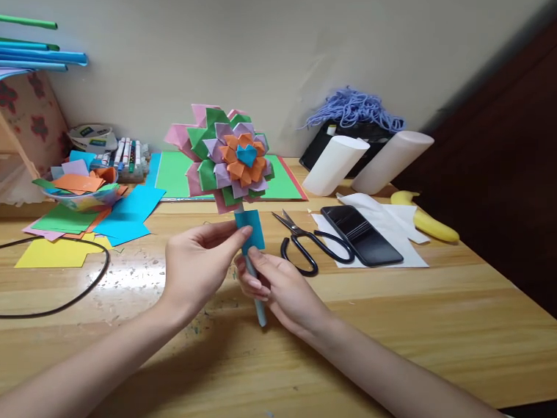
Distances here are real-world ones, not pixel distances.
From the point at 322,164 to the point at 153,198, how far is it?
34.0cm

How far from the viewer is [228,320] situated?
288 mm

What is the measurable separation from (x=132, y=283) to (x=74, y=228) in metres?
0.158

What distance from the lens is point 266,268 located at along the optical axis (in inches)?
9.88

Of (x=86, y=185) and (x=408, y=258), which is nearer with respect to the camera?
(x=86, y=185)

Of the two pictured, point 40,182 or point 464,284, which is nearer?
point 40,182

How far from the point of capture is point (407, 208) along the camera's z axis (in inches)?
21.30

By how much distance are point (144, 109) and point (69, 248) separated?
14.64 inches

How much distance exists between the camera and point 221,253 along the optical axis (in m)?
0.208

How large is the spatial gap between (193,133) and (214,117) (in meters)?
0.033

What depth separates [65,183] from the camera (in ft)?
0.938

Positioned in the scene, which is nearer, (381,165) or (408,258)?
(408,258)

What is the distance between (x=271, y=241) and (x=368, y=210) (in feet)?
0.726

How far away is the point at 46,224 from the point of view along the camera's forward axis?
0.959ft

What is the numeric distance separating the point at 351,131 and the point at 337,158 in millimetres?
103

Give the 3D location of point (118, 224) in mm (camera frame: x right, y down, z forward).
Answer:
(-260, 36, 332)

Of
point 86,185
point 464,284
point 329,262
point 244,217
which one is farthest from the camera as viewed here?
point 464,284

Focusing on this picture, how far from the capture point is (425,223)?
522 millimetres

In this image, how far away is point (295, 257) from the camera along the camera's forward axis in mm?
390

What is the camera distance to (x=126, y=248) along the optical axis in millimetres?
314

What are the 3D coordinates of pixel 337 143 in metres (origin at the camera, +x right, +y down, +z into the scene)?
(0.099, -0.154, 0.445)

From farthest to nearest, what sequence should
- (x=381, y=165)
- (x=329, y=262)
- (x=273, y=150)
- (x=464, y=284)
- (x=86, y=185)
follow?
(x=273, y=150) > (x=381, y=165) > (x=464, y=284) > (x=329, y=262) > (x=86, y=185)

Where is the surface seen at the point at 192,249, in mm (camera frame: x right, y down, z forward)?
(-77, 49, 200)
